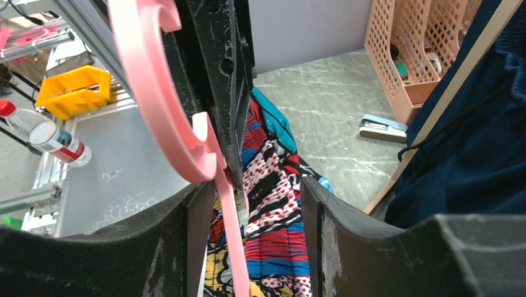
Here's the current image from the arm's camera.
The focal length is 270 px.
Q1. Side offset from my fingertips to the pink clip at pixel column 188, row 145?
A1. Left: 1.8 centimeters

Q2. what depth is the pink clip at pixel column 188, row 145 at
A2. 8.2 centimeters

